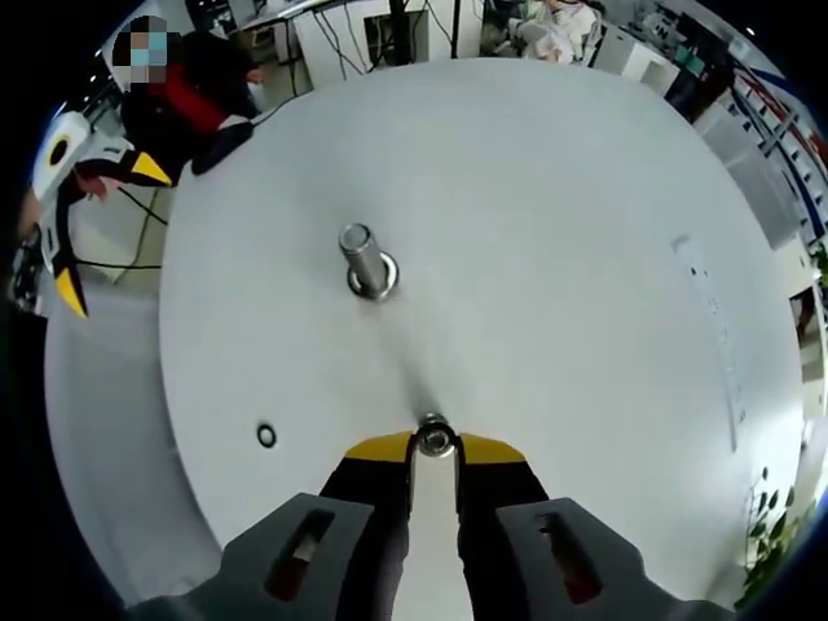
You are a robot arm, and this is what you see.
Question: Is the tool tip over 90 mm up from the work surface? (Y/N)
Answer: N.

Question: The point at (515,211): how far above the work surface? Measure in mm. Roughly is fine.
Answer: 0 mm.

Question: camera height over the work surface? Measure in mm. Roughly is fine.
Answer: 186 mm.

